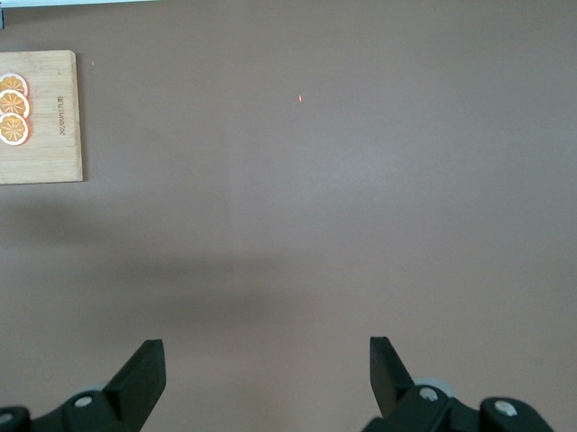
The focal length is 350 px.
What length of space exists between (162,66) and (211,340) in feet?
1.73

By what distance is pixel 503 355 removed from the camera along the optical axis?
0.66 meters

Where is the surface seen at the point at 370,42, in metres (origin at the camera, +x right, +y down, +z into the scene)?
(0.146, -0.322, 0.637)

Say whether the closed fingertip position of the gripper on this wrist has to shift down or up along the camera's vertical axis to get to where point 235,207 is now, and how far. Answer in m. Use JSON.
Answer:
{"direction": "up", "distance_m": 0.078}

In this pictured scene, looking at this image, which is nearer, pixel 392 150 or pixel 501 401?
pixel 501 401

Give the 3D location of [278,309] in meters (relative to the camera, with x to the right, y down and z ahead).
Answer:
(-0.024, 0.174, 0.663)

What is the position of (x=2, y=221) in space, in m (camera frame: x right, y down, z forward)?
(-0.553, 0.008, 0.662)

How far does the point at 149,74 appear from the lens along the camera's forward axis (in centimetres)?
64.6

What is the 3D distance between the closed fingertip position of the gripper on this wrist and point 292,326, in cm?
52.1

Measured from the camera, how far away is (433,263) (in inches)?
25.74

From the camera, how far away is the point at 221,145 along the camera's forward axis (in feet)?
2.13

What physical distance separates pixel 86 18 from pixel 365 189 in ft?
2.00

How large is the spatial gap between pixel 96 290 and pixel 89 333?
8.7 cm

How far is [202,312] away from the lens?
0.67m

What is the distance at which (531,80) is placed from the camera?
0.64m

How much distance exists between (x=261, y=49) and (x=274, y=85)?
0.07 metres

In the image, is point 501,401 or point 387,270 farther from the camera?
point 387,270

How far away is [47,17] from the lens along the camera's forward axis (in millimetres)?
644

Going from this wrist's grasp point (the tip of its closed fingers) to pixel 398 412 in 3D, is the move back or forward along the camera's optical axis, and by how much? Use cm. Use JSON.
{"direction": "back", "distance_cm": 6.2}

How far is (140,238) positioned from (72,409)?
60.2cm

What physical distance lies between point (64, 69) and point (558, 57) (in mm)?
905

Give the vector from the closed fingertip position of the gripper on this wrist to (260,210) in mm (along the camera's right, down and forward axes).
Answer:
(-47, -73, 491)

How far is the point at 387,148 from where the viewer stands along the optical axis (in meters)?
0.65

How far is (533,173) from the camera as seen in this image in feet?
2.11

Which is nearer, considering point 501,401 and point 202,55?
point 501,401
